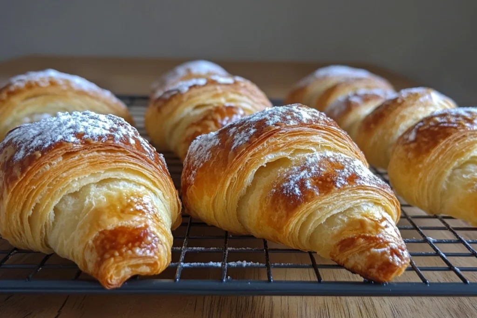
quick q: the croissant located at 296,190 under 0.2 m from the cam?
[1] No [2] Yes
1
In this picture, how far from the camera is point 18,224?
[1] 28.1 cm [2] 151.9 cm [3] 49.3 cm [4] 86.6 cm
1
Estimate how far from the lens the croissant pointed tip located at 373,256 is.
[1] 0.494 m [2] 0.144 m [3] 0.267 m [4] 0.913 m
3
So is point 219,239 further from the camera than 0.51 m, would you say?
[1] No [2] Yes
1
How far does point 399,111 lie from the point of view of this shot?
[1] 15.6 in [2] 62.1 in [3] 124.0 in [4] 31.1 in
1
